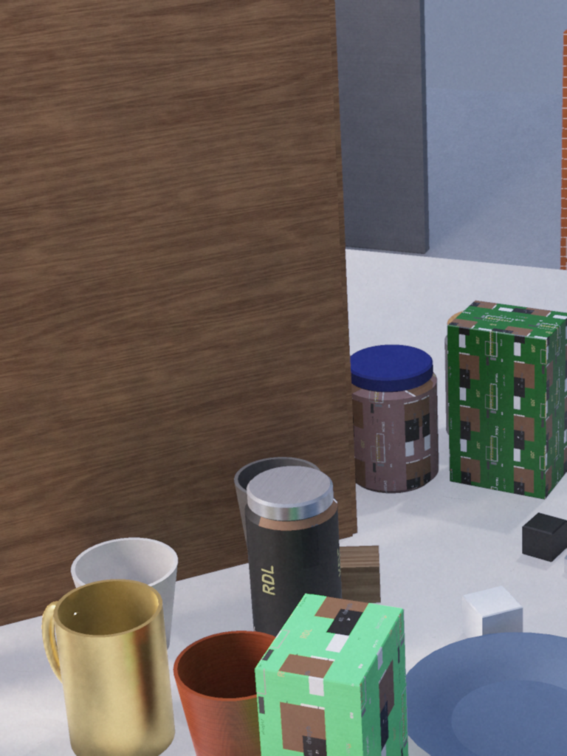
<question>Is the spot at (341, 403) further away from the camera than the mug near (112, 667)? Yes or no?</question>
<answer>yes</answer>
<question>Is the spot at (314, 664) further away from the camera than the cube near (544, 537)? Yes or no?</question>
<answer>no</answer>
<question>Is the jar near (290, 543) further away from the camera than the spot at (354, 320)? Yes or no?</question>
<answer>no</answer>
<question>Is the spot at (373, 464) further away from the camera than the block near (491, 613)? Yes or no?</question>
<answer>yes</answer>
<question>how far away is the spot at (99, 397) from the camera in this shot
Report lengths in feet. Leave out the unit.</question>
<answer>4.3</answer>
<question>How far does the spot at (156, 397) lie from the point of view of this shot, in feet? Leave out the unit.</question>
<answer>4.4</answer>
